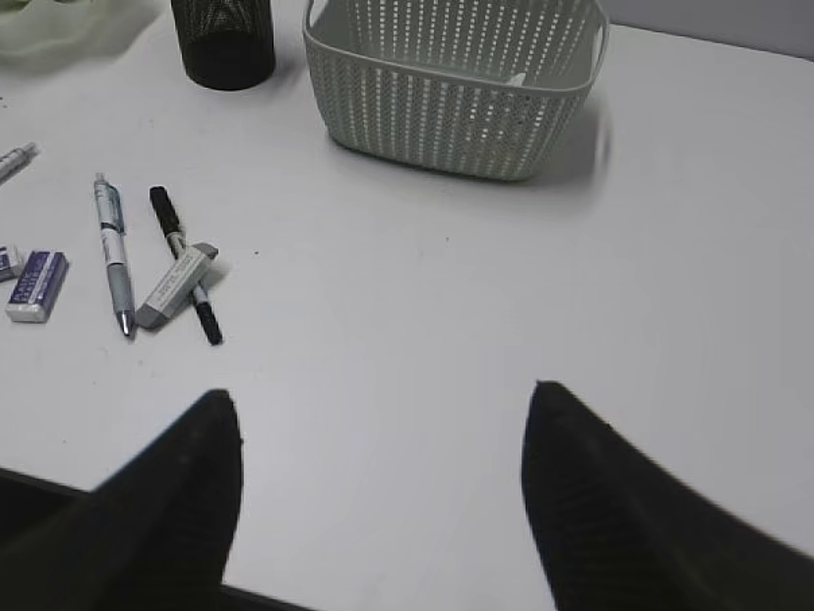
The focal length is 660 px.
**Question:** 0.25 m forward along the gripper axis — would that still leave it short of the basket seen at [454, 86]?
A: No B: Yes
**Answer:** B

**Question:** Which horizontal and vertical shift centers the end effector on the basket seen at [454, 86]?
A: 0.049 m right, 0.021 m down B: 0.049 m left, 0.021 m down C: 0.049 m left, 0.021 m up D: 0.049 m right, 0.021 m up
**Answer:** D

